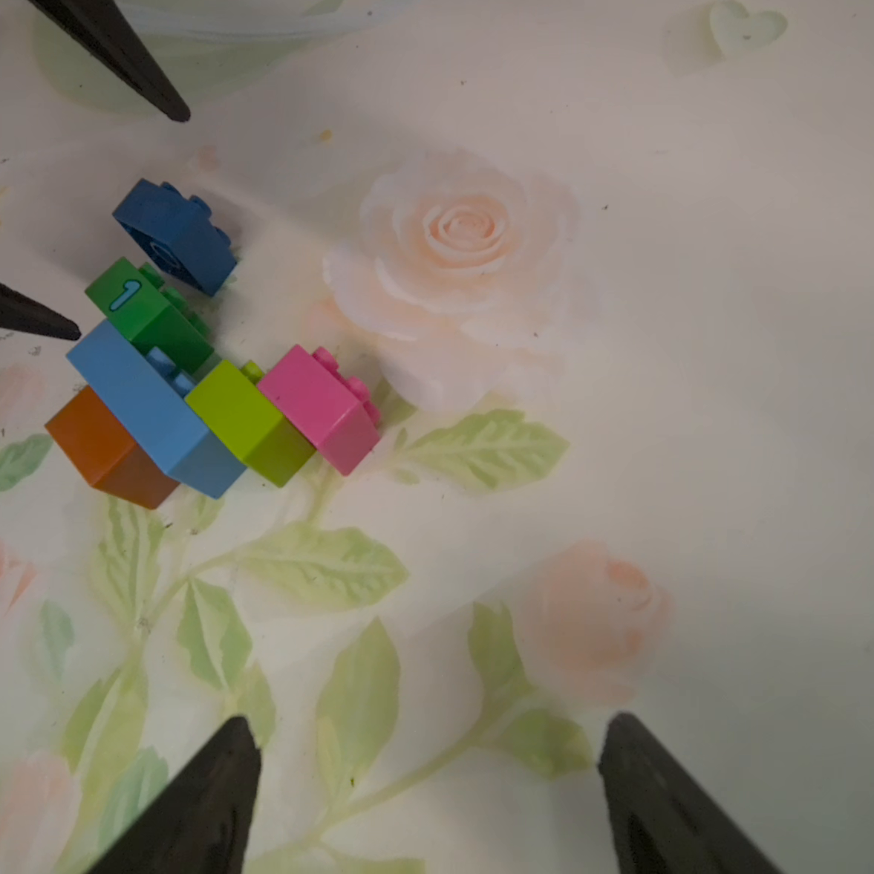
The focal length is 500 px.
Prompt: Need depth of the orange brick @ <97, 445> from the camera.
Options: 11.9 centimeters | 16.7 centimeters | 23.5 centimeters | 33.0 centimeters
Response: 16.7 centimeters

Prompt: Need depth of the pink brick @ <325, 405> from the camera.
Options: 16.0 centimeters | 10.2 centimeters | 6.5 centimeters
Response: 16.0 centimeters

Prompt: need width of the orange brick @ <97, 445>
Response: 1.9 centimeters

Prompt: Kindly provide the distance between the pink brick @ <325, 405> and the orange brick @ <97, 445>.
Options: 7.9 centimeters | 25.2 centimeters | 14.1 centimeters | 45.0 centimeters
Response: 7.9 centimeters

